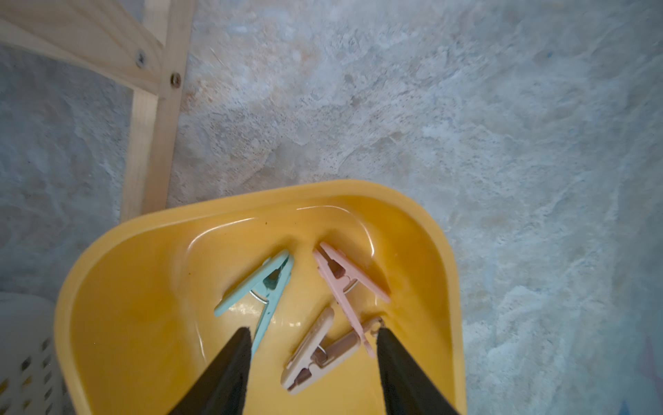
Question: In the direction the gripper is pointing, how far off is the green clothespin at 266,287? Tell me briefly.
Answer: Looks like 4.9 centimetres.

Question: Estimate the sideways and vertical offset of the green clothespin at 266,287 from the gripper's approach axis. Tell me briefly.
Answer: Shift 3.4 centimetres to the left and 2.1 centimetres down.

